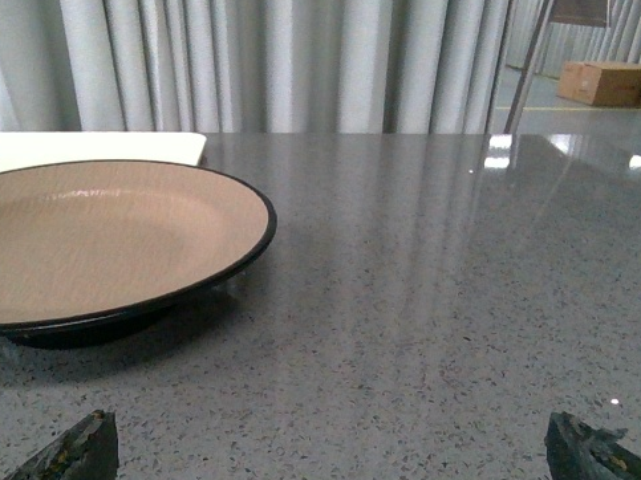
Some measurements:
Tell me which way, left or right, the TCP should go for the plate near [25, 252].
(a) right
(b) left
b
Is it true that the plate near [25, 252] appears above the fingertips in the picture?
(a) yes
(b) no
a
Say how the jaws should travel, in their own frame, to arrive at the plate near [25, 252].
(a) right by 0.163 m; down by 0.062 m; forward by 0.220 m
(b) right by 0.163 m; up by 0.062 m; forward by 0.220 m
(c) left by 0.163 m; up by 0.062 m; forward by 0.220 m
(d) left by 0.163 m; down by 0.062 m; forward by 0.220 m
d
